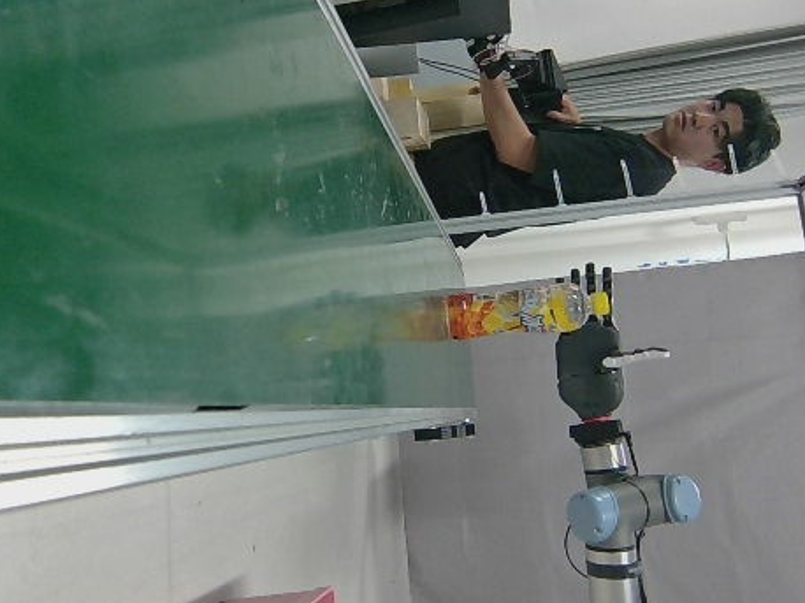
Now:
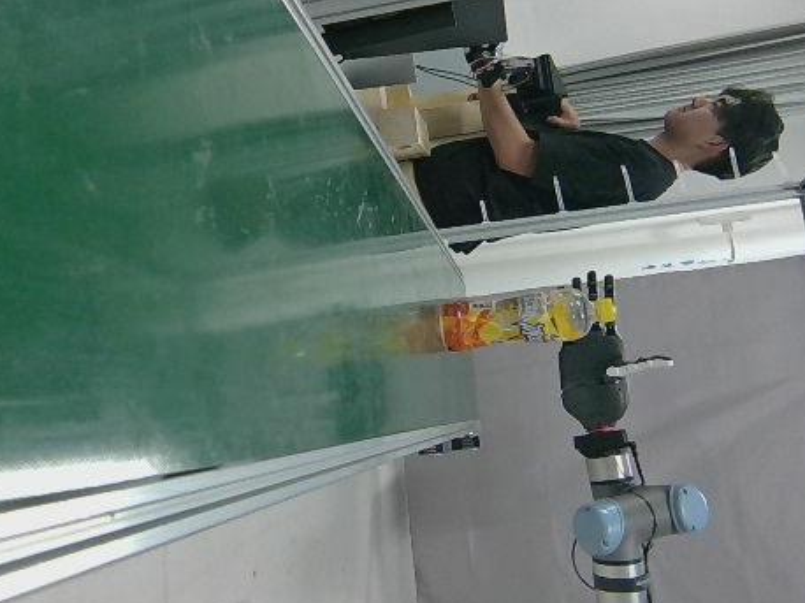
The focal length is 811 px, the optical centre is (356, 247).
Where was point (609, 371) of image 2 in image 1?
[605, 362]
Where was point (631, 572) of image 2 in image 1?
[624, 559]
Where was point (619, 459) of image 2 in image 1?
[614, 449]
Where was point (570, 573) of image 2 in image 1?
[562, 562]
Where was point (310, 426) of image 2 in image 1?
[322, 386]
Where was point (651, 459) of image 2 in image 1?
[645, 451]
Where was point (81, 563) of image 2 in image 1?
[120, 478]
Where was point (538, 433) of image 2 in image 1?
[533, 423]
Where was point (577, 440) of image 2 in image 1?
[572, 429]
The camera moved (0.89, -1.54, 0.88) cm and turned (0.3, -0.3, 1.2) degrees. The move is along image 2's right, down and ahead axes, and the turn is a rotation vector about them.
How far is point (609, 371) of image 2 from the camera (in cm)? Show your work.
Same point in image 1: (605, 362)
Lens distortion: small
Corrected for the turn = (605, 362) rotated by (-0.3, 0.3, -1.2) degrees = (612, 361)
Parallax in y = 361 - 371 = -10 px
Pixels from centre = 361 - 247 = 114 px
Depth = (focal length * move down - pixels from centre * move ahead) / parallax = (811 * (-1.54) - 114 * 0.88) / (-10) = (-1248.94 - 100.32) / (-10) = -1349.26 / (-10) = 134.9 cm
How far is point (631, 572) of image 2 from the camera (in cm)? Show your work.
Same point in image 1: (624, 559)
Lens distortion: small
Corrected for the turn = (624, 559) rotated by (-0.3, 0.3, -1.2) degrees = (636, 559)
Parallax in y = 559 - 572 = -13 px
Pixels from centre = 559 - 247 = 312 px
Depth = (focal length * move down - pixels from centre * move ahead) / parallax = (811 * (-1.54) - 312 * 0.88) / (-13) = (-1248.94 - 274.56) / (-13) = -1523.5 / (-13) = 117.2 cm
